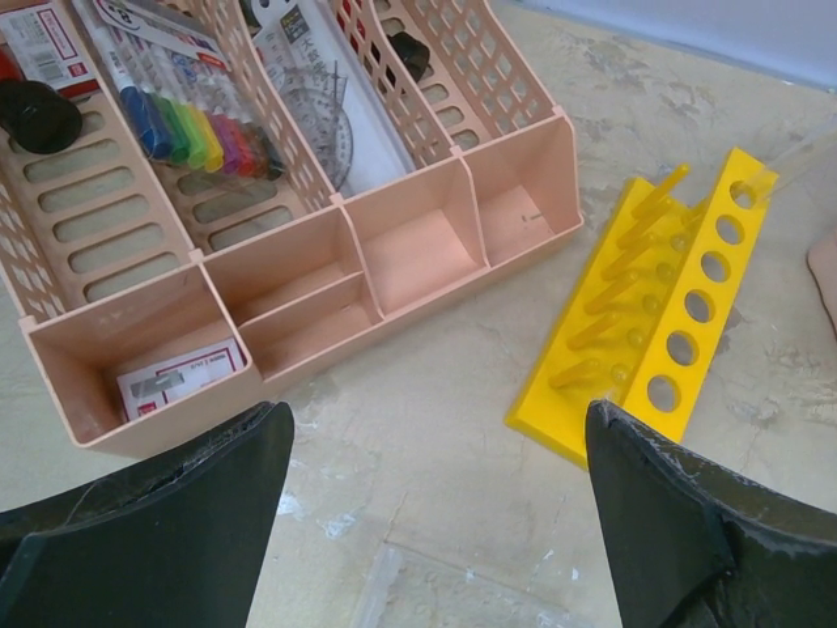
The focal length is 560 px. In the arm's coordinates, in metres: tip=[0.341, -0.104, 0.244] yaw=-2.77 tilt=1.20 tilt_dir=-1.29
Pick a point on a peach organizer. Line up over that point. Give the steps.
Peach organizer: pixel (362, 267)
Where the gripper would land: (374, 483)
Gap right in the image ≈ -0.018 m
Gap up in the image ≈ 0.116 m
Image right, in the arm's axes = (cos(yaw), sin(yaw)) = (cos(-2.77), sin(-2.77)) = (-0.932, -0.363)
Image up, in the arm's axes = (-sin(yaw), cos(yaw)) = (0.363, -0.932)
Move = gap right × image right + gap up × image up = -0.018 × (-0.932, -0.363) + 0.116 × (0.363, -0.932) = (0.059, -0.102) m
Target = tip + move = (0.341, -0.104) + (0.059, -0.102) = (0.400, -0.206) m
Length of the move = √(0.059² + (-0.102)²) = 0.118 m
Lined up before moving (within 0.02 m)? 0.118 ≥ 0.02, so no
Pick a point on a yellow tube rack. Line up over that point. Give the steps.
Yellow tube rack: pixel (629, 349)
Where the gripper would land: (374, 483)
Gap right in the image ≈ 0.150 m
Gap up in the image ≈ 0.078 m
Image right, in the arm's axes = (cos(yaw), sin(yaw)) = (cos(-2.77), sin(-2.77)) = (-0.932, -0.363)
Image up, in the arm's axes = (-sin(yaw), cos(yaw)) = (0.363, -0.932)
Move = gap right × image right + gap up × image up = 0.150 × (-0.932, -0.363) + 0.078 × (0.363, -0.932) = (-0.111, -0.127) m
Target = tip + move = (0.341, -0.104) + (-0.111, -0.127) = (0.230, -0.231) m
Length of the move = √((-0.111)² + (-0.127)²) = 0.169 m
Lined up before moving (within 0.02 m)? 0.169 ≥ 0.02, so no
